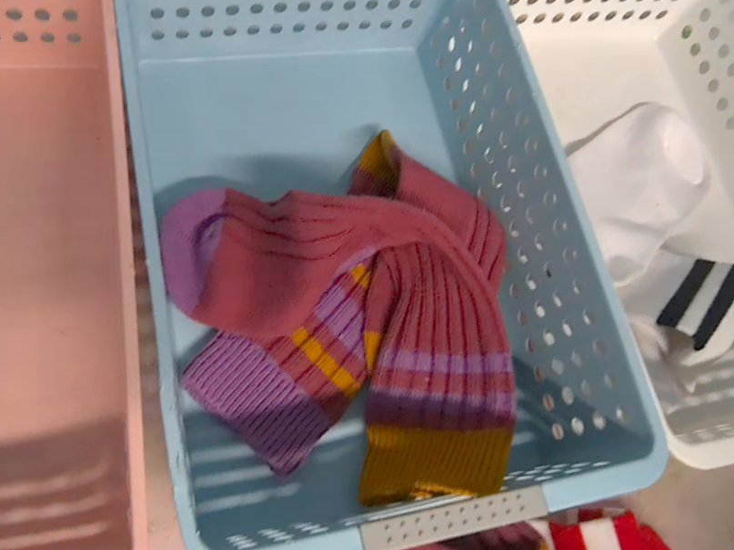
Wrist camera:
In this picture, how far from the camera is pixel [651, 40] in inches? Round it.
Answer: 19
How far off is pixel [437, 447] from whoever took this picture in inches? Round it.
Answer: 12
Tell me how far into the scene pixel [507, 38] sits, measured from the camera. Answer in inches. Round it.
Answer: 14
Give me the depth of pixel [533, 187]. Answer in inches. Round it.
Answer: 13
Can you tell if pixel [463, 16] is more than 11 inches away from the camera? (Y/N)
Answer: Y
does pixel [3, 257] sit further than 10 inches away from the lens
(Y/N)
Answer: Y
